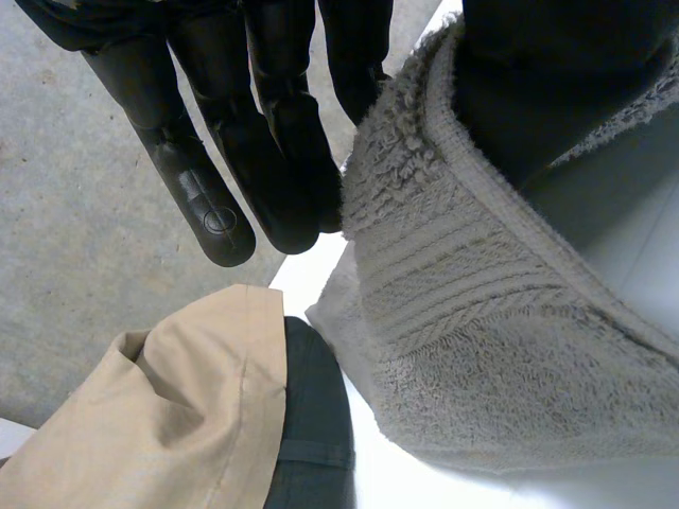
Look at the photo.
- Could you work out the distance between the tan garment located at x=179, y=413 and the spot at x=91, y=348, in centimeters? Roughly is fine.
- Around 43 centimeters, point to point.
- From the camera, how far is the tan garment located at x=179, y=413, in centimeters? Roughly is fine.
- Around 26 centimeters.
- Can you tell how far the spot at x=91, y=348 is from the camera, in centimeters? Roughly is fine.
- It's 60 centimeters away.
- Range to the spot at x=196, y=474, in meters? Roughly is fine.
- Looks like 0.23 meters.
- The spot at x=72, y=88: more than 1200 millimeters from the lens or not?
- nope
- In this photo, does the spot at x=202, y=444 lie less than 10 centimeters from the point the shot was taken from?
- nope
